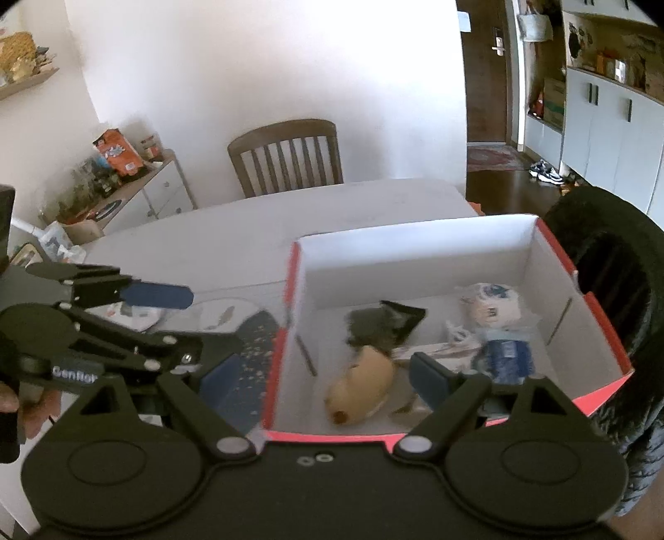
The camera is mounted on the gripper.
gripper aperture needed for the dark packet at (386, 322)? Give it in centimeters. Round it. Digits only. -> 7
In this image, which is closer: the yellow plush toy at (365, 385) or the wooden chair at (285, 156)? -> yellow plush toy
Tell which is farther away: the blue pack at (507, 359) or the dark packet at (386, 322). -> dark packet
